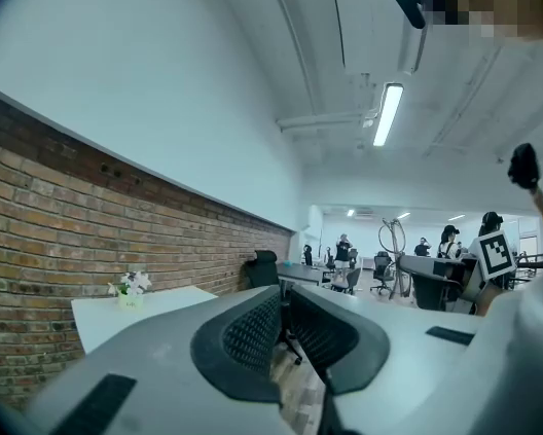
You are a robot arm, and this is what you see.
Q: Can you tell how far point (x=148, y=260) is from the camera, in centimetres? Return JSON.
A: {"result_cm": 77.2}
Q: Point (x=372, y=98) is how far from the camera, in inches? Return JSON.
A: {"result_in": 49.9}
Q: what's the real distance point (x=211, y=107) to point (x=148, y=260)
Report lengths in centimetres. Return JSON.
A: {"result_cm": 107.4}
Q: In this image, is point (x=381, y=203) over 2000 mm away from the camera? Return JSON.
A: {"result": true}
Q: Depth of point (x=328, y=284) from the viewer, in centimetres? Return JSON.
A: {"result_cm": 273.7}
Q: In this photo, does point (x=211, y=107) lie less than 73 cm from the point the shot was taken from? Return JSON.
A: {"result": false}
